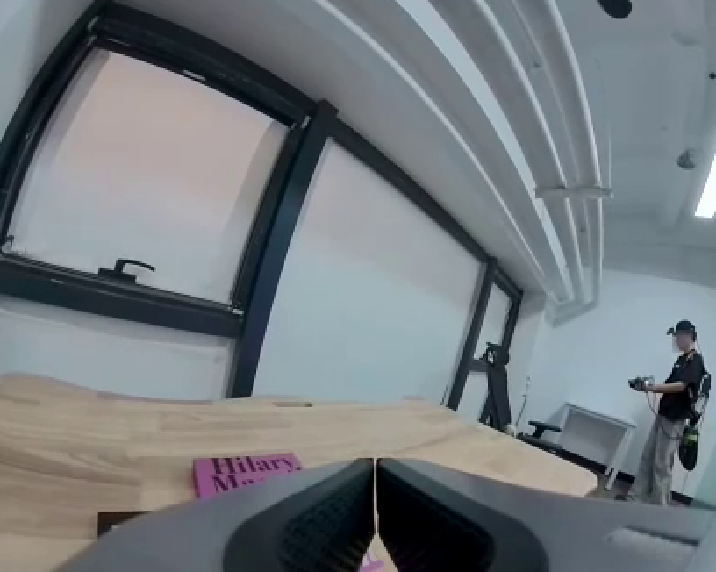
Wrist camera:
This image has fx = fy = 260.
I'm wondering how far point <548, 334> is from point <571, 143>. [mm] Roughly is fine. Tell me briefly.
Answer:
The actual distance between point <571, 143> and point <548, 334> is close to 2955 mm.
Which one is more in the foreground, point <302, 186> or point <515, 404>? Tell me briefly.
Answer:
Of point <302, 186> and point <515, 404>, nearest the camera position is point <302, 186>.
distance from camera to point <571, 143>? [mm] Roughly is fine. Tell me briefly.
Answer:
The depth of point <571, 143> is 949 mm.
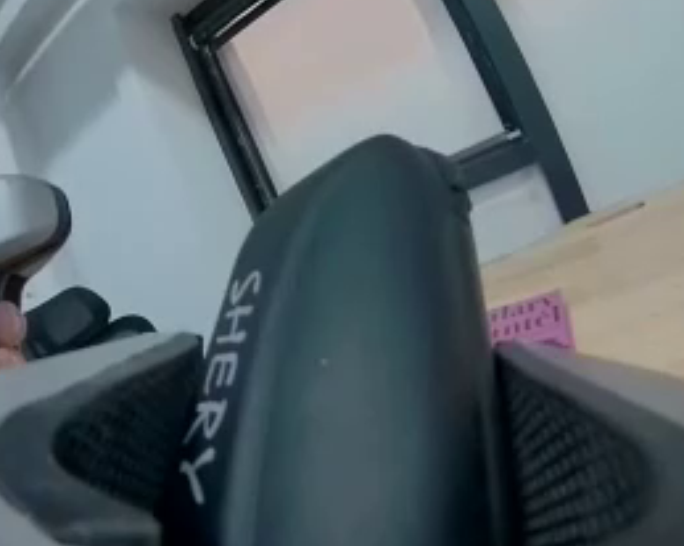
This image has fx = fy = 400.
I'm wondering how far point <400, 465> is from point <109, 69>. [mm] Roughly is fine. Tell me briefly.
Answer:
The actual distance between point <109, 69> and point <400, 465> is close to 1400 mm.
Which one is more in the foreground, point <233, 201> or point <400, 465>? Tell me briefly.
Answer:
Of point <233, 201> and point <400, 465>, nearest the camera position is point <400, 465>.
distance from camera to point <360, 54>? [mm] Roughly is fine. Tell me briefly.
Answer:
The depth of point <360, 54> is 1092 mm.
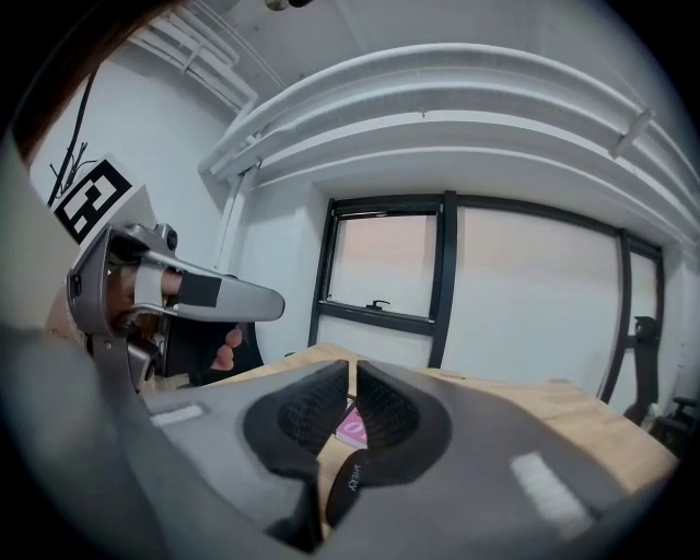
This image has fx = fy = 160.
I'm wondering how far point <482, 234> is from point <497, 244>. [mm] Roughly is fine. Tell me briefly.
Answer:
The actual distance between point <497, 244> and point <482, 234> is close to 119 mm.
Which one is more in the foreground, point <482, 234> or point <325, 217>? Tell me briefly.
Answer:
Of point <482, 234> and point <325, 217>, nearest the camera position is point <482, 234>.
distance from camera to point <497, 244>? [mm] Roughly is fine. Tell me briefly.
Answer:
The depth of point <497, 244> is 890 mm.
